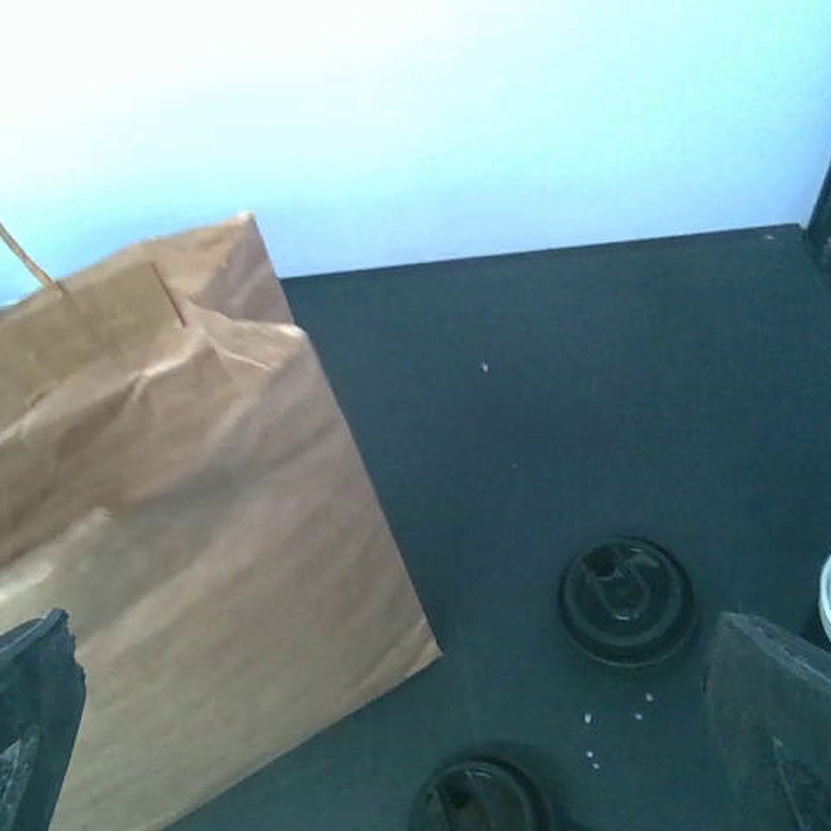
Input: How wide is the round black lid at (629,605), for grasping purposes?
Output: Roughly 3.1 inches.
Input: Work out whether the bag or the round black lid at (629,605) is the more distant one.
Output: The round black lid.
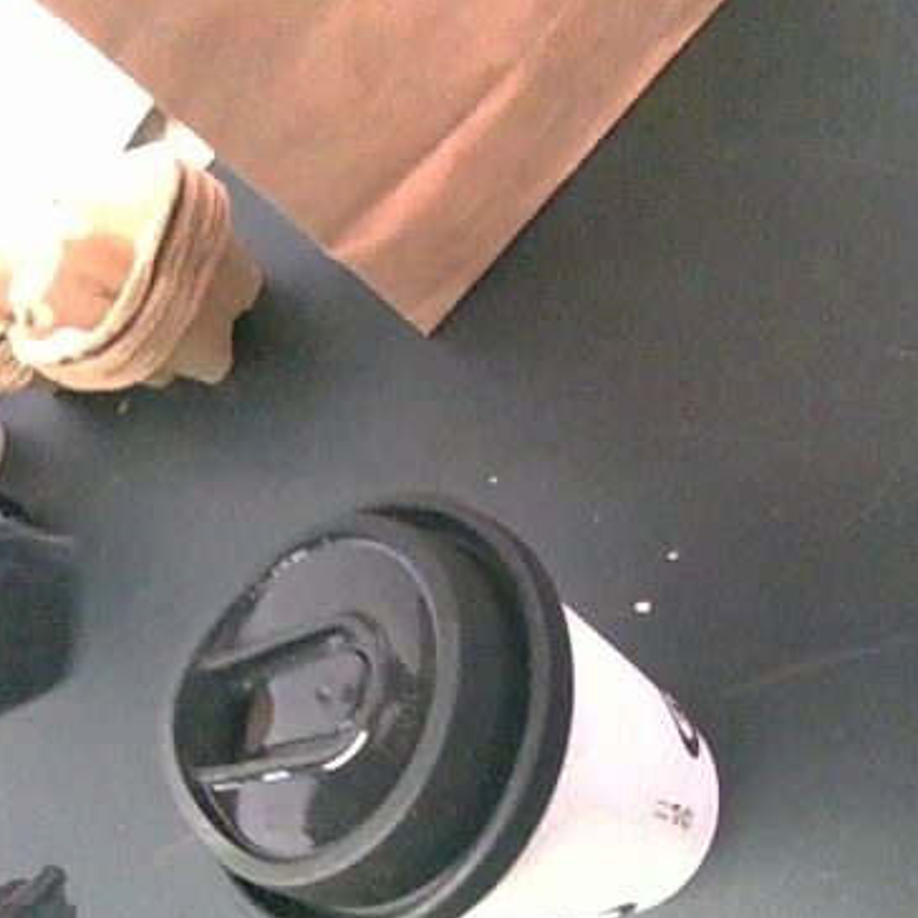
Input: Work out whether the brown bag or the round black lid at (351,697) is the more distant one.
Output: The brown bag.
